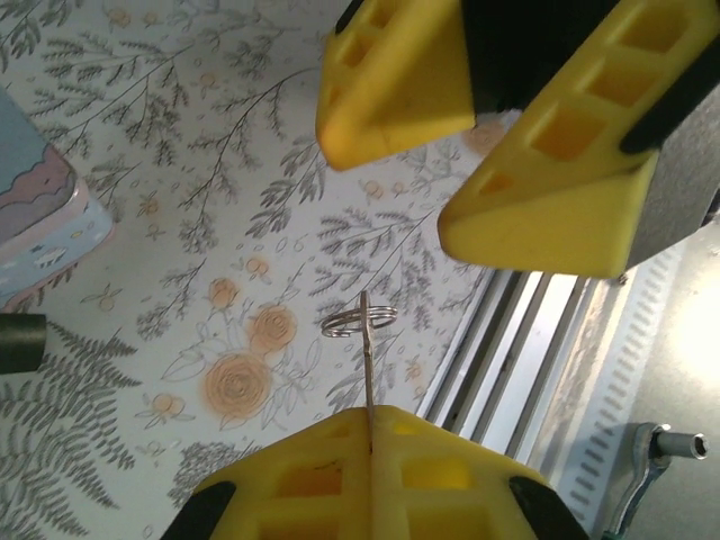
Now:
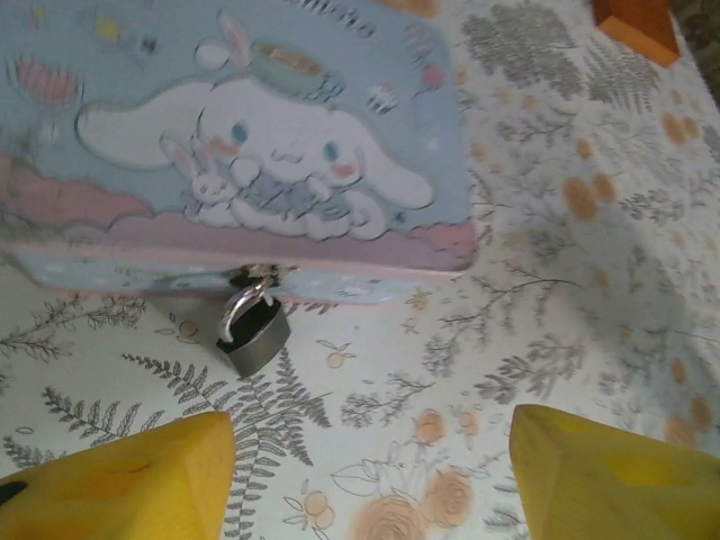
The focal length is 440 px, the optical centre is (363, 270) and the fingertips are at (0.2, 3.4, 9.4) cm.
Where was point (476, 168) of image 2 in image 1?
[127, 36]
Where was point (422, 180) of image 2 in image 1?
out of view
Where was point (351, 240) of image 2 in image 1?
out of view
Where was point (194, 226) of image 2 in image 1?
out of view
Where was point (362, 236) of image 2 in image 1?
out of view
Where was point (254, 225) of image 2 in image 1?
out of view
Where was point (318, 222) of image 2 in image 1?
out of view
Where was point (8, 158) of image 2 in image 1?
out of view
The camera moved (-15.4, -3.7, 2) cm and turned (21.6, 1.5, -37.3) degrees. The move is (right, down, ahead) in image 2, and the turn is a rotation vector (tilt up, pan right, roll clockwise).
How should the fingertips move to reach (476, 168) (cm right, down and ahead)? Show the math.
Same point in image 1: (127, 36)
Lens distortion: small
Corrected for the turn = (127, 36) rotated by (-21.6, -1.5, 37.3) degrees = (266, 129)
Shift in x = 266 − 476 = -210 px
Pixels from centre = 266 − 363 = -97 px
Depth = (focal length × move right − pixels from centre × move ahead) ÷ shift = (440 × (-15.4) − (-97) × 2) ÷ (-210) = (-6776 − (-194)) ÷ (-210) = -6582 ÷ (-210) = 31.3 cm
Right of the camera = (x − centre x) × depth ÷ focal length = (476 − 363) × 31.3 ÷ 440 = 8.0 cm
Down from the camera = (y − centre y) × depth ÷ focal length = (168 − 270) × 31.3 ÷ 440 = -7.3 cm
From the fingertips = (right, down, depth) − fingertips = (8.0, -7.3, 31.3) − (0.2, 3.4, 9.4) = (7.8, -10.7, 21.9) cm
Is that point where the fingertips would close? no
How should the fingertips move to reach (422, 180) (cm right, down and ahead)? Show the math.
Same point in image 1: out of view, so can't triangulate
Depth by eye ≈ 18.5 cm
Right of the camera = (x − centre x) × depth ÷ focal length = (422 − 363) × 18.5 ÷ 440 = 2.5 cm
Down from the camera = (y − centre y) × depth ÷ focal length = (180 − 270) × 18.5 ÷ 440 = -3.8 cm
From the fingertips = (right, down, depth) − fingertips = (2.5, -3.8, 18.5) − (0.2, 3.4, 9.4) = (2.3, -7.2, 9.1) cm
Is that point where the fingertips would close? no
